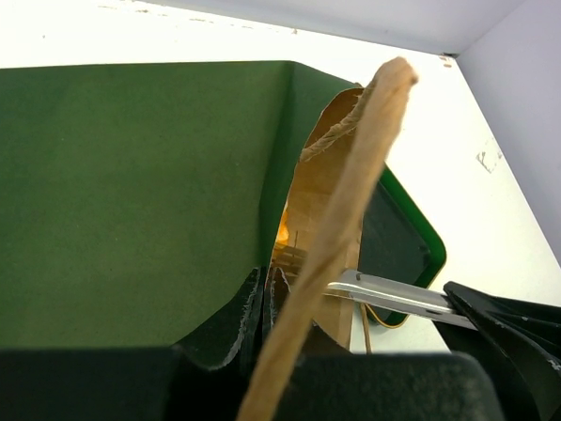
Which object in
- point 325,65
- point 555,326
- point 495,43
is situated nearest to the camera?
point 555,326

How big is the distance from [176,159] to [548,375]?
20.5 centimetres

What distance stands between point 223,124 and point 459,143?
0.624 m

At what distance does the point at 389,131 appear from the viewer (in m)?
0.108

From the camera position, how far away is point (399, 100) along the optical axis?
4.37 inches

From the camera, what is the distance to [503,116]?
0.784 meters

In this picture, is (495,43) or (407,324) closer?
(407,324)

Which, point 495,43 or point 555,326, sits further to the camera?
point 495,43

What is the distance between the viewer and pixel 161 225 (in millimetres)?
186

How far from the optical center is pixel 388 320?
1.424 ft

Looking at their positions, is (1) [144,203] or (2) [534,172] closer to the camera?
(1) [144,203]

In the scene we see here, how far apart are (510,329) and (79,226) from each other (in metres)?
0.243

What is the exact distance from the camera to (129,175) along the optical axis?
19.2cm

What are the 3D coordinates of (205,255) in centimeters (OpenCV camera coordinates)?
(-3.7, 2.2, 18.0)

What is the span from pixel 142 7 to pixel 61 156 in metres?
0.346

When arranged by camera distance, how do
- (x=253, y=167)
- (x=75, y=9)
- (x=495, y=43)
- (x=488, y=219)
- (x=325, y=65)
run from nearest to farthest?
(x=253, y=167) → (x=75, y=9) → (x=325, y=65) → (x=488, y=219) → (x=495, y=43)

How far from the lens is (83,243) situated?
0.617ft

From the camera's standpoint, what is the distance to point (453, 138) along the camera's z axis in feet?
2.230

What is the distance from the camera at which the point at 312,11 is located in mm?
596

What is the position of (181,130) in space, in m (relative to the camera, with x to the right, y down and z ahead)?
(-0.051, -0.042, 0.191)

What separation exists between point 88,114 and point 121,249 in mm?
77

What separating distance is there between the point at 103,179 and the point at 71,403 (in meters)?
0.181

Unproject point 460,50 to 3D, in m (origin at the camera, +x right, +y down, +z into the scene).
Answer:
(0.423, -0.375, 0.838)
